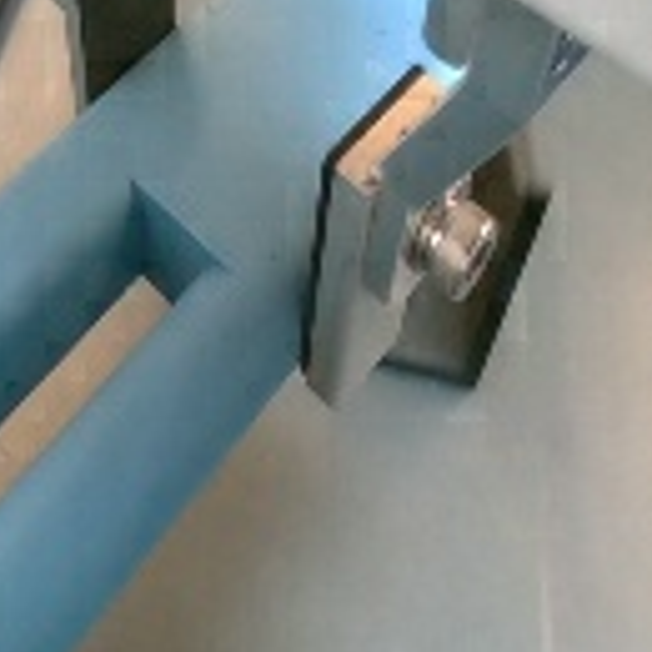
The distance from the camera to the peg near (62, 509) comes out to 10.9 cm.
Going straight from the peg near (62, 509) to point (463, 413) covers 20.2 cm.
The z-distance from the camera to point (238, 629) is 24.0 cm.
The camera is separated from point (348, 22) by 16.1 cm.
From the viewpoint of this photo, point (298, 157) is 14.2 cm away.
The distance from the camera to point (142, 473) comes out to 11.5 cm.
The distance from the camera to point (308, 77) is 15.2 cm.
